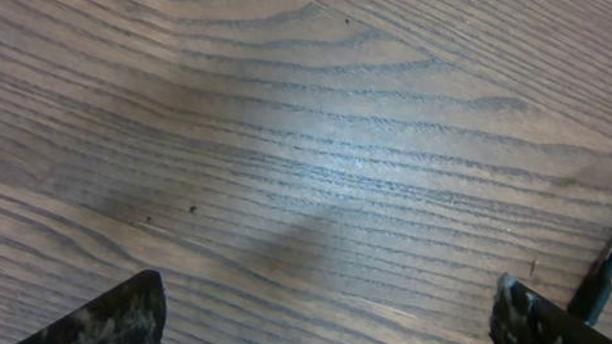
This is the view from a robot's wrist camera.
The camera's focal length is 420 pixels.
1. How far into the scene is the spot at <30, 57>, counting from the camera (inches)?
6.9 in, roughly.
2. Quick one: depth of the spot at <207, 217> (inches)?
Depth: 7.2 in.
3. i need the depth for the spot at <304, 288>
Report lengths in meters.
Looks like 0.189 m.
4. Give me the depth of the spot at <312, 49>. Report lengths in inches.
Close to 7.5 in.
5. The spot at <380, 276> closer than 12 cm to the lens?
No
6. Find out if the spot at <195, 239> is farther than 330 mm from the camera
No
